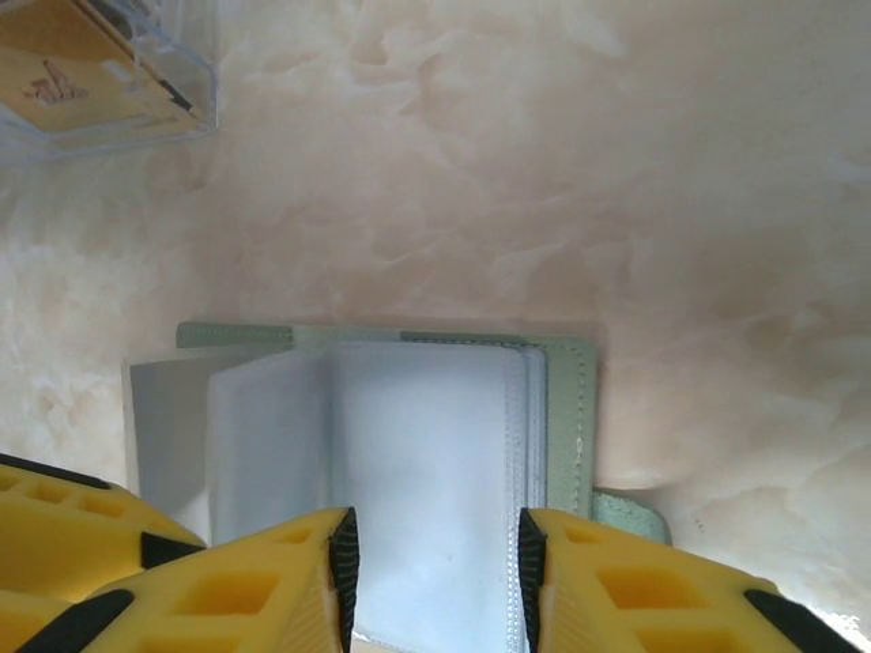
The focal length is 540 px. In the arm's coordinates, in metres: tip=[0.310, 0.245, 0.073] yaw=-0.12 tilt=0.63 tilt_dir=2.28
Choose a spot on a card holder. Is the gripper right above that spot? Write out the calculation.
Card holder: at (570, 408)
Going straight down, the gripper lands at: (536, 456)
Error right in the image ≈ 0.009 m
Error up in the image ≈ 0.014 m
Image right, in the arm's axes = (cos(yaw), sin(yaw)) = (cos(-0.12), sin(-0.12)) = (0.993, -0.120)
Image up, in the arm's axes = (-sin(yaw), cos(yaw)) = (0.120, 0.993)
Move = error right * image right + error up * image up = 0.009 * (0.993, -0.120) + 0.014 * (0.120, 0.993) = (0.011, 0.013) m
Goal = tip + move = (0.310, 0.245) + (0.011, 0.013) = (0.321, 0.258) m
Length of the move = sqrt(0.011^2 + 0.013^2) = 0.017 m
Lined up (within 0.02 m)? 0.017 < 0.02, so yes
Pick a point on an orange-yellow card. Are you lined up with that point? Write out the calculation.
Orange-yellow card: at (67, 61)
Going straight down, the gripper lands at: (536, 456)
Error right in the image ≈ -0.153 m
Error up in the image ≈ 0.124 m
Image right, in the arm's axes = (cos(yaw), sin(yaw)) = (cos(-0.12), sin(-0.12)) = (0.993, -0.120)
Image up, in the arm's axes = (-sin(yaw), cos(yaw)) = (0.120, 0.993)
Move = error right * image right + error up * image up = -0.153 * (0.993, -0.120) + 0.124 * (0.120, 0.993) = (-0.137, 0.141) m
Goal = tip + move = (0.310, 0.245) + (-0.137, 0.141) = (0.173, 0.386) m
Length of the move = sqrt((-0.137)^2 + 0.141^2) = 0.197 m
Lined up (within 0.02 m)? 0.197 >= 0.02, so no
